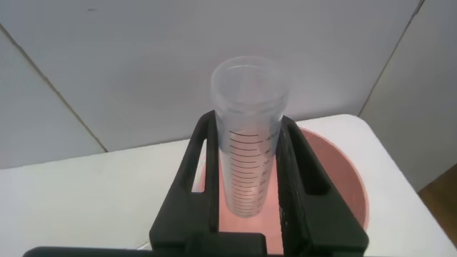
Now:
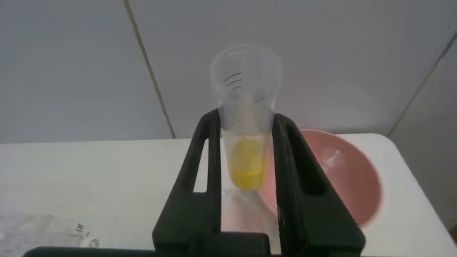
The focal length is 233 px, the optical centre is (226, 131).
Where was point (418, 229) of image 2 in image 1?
[406, 226]
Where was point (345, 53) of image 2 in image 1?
[302, 19]
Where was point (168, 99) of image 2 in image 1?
[79, 105]
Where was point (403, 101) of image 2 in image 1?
[372, 73]
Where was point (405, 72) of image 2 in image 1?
[375, 38]
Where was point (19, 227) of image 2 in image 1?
out of view
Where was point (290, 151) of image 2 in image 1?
on the gripper
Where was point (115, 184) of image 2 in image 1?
[23, 229]
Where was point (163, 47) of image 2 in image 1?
[43, 31]
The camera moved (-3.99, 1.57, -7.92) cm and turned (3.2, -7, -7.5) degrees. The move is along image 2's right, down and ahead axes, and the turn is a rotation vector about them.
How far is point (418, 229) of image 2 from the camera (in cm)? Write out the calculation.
Same point in image 1: (406, 226)
Lens distortion: small
With the camera's turn undone = (406, 226) rotated by (-3.2, 7, 7.5) degrees = (445, 281)
Shift in y = 281 − 229 = 52 px
Pixels from centre = 281 − 131 = 150 px
Depth = (focal length × move down − pixels from centre × move ahead) ÷ shift = (233 × 1.57 − 150 × (-7.92)) ÷ 52 = (365.81 − (-1188)) ÷ 52 = 1553.81 ÷ 52 = 29.9 cm
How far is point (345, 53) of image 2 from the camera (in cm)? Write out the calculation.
Same point in image 1: (302, 19)
Lens distortion: small
With the camera's turn undone = (302, 19) rotated by (-3.2, 7, 7.5) degrees = (346, 42)
Shift in y = 42 − 53 = -11 px
Pixels from centre = 42 − 131 = -89 px
Depth = (focal length × move down − pixels from centre × move ahead) ÷ shift = (233 × 1.57 − (-89) × (-7.92)) ÷ (-11) = (365.81 − 704.88) ÷ (-11) = -339.07 ÷ (-11) = 30.8 cm
